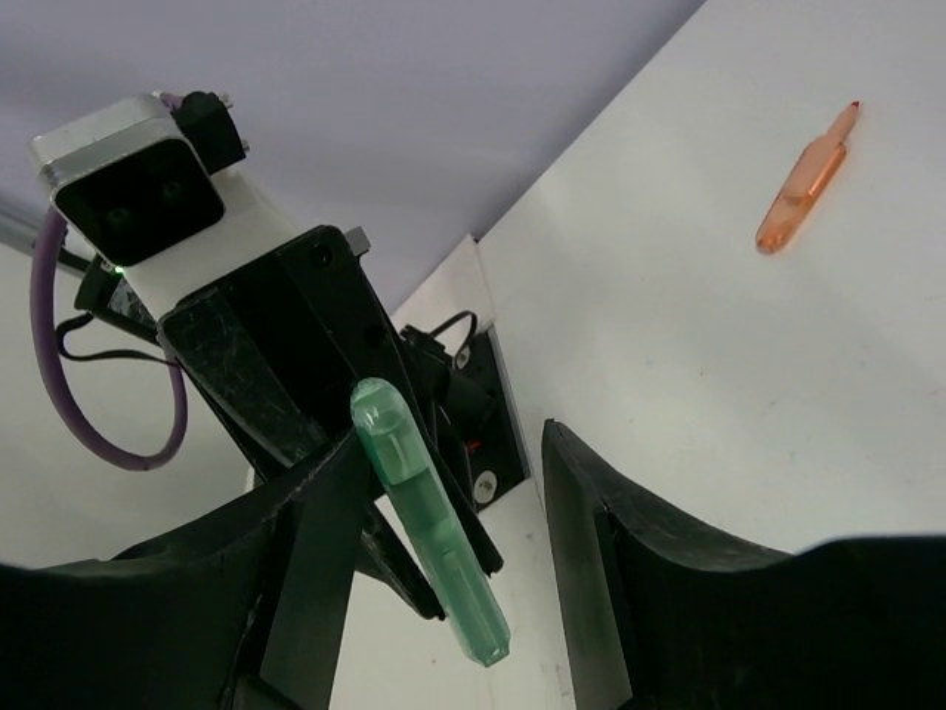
[request] Length of the translucent orange marker at x=819, y=161? I need it in centimeters. Round it. Leave out the unit.
[reply] 12
[request] At what distance from the camera does the translucent orange marker at x=819, y=161 appear? I need it in centimeters. Round it. Leave out the unit.
[reply] 39
